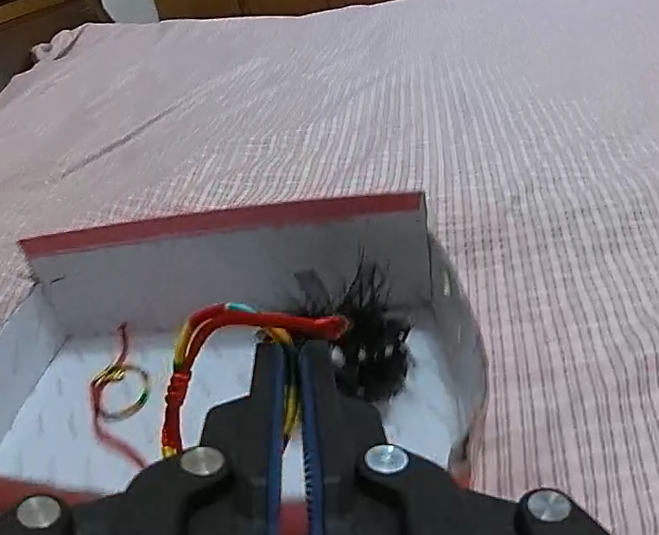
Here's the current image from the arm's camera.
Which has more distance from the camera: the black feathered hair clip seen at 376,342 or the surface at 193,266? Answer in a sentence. The surface at 193,266 is further away.
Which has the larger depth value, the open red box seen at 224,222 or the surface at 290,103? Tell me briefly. The surface at 290,103, I'd say.
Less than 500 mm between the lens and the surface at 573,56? no
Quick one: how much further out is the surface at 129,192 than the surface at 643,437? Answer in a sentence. Depth difference is 318 mm.
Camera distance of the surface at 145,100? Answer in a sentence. That's 817 mm.
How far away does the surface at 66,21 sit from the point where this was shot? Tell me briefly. 1315 mm, roughly.
